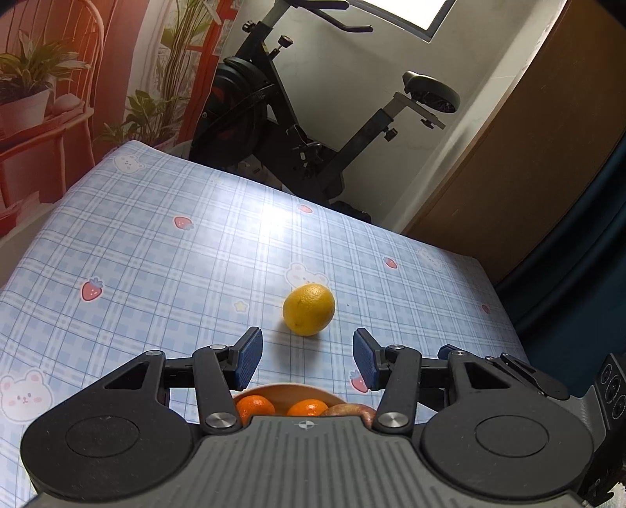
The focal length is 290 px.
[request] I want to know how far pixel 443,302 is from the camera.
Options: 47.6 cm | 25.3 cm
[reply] 47.6 cm
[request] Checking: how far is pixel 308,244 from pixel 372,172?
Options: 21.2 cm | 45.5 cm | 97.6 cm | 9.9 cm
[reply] 97.6 cm
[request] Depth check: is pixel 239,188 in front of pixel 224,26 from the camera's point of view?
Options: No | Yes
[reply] Yes
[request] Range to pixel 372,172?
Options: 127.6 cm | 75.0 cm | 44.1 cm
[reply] 127.6 cm
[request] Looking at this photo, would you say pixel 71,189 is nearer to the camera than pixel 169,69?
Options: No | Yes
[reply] Yes
